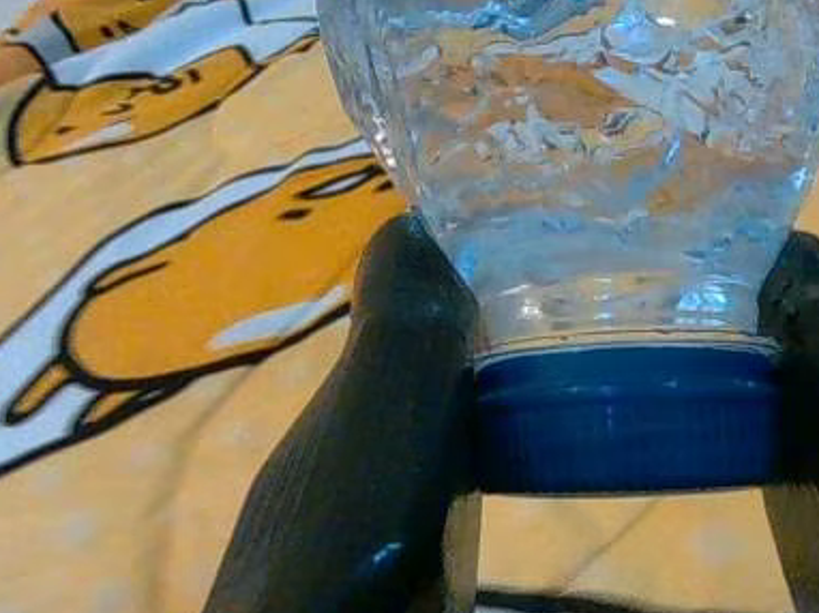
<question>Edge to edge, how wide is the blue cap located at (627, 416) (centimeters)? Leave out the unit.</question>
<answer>1.2</answer>
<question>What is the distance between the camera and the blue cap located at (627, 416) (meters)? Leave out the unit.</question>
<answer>0.070</answer>
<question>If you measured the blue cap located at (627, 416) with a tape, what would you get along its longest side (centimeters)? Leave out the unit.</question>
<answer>2.6</answer>
